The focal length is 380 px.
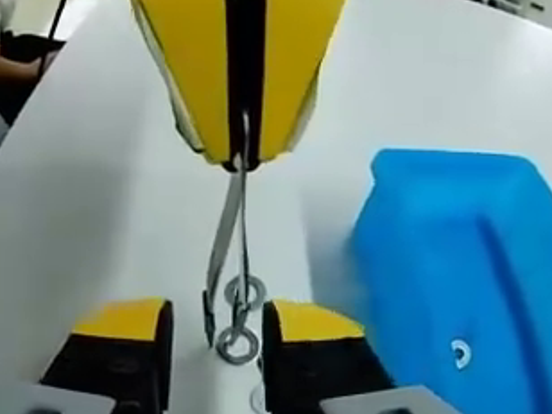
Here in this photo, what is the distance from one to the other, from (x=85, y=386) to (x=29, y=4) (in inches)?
104.26

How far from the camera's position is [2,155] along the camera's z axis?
0.194 meters

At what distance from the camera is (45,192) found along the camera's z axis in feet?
0.614

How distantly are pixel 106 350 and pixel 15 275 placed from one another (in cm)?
11.2

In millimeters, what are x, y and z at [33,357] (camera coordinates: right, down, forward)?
(-101, 72, 133)

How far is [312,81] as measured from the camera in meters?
0.072

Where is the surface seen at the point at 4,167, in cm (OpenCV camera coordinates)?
(-16.6, -1.7, 18.9)

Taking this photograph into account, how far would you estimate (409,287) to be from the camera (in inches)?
5.87

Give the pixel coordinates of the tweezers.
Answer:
(228, 233)

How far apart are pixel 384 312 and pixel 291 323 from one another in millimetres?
89

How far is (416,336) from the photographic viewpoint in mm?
140

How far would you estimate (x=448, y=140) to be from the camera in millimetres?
289

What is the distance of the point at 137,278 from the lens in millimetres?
171

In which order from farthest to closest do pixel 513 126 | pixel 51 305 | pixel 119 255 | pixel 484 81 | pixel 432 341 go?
pixel 484 81
pixel 513 126
pixel 119 255
pixel 51 305
pixel 432 341

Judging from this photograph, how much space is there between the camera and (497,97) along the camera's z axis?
0.362 meters

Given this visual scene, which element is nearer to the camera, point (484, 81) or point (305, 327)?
point (305, 327)

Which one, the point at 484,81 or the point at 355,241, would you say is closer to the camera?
the point at 355,241

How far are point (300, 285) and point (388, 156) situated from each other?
76mm
